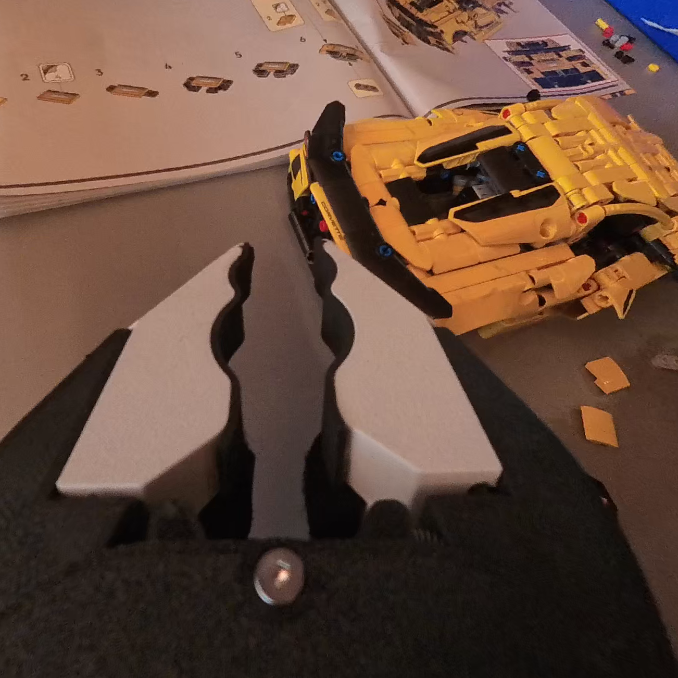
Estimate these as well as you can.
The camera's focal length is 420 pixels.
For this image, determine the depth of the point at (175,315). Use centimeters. Around 9.3 centimeters.
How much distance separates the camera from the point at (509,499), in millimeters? Around 69 millimeters.
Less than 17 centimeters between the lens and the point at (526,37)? No.
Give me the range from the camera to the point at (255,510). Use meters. Around 0.165 meters.
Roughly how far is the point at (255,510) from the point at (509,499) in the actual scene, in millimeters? Around 119 millimeters.
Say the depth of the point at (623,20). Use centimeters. Around 45.4 centimeters.
